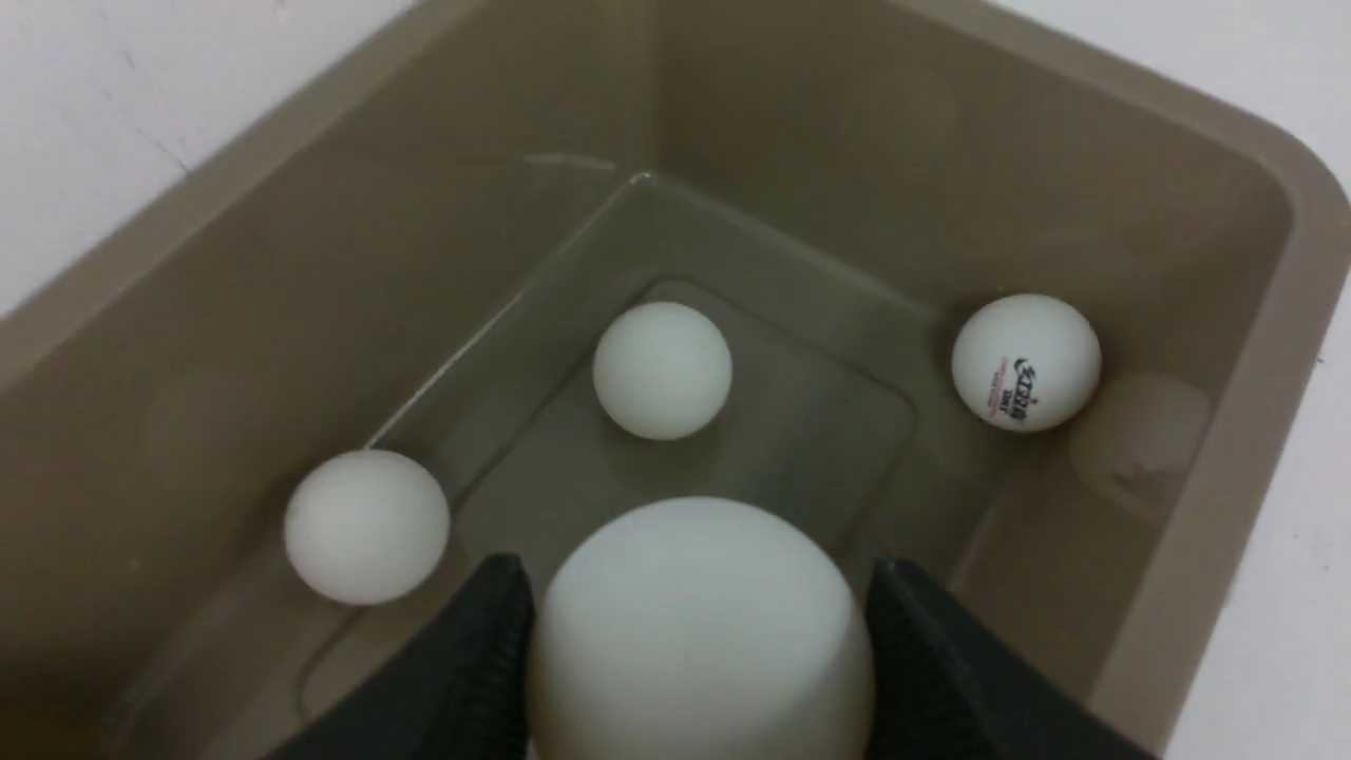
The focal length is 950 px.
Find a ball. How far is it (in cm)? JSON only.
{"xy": [690, 643], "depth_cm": 9.8}
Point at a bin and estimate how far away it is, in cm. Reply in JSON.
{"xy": [1214, 453], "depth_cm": 19.3}
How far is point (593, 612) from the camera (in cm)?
10.2
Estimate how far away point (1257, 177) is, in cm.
23.5
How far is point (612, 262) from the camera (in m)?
0.32
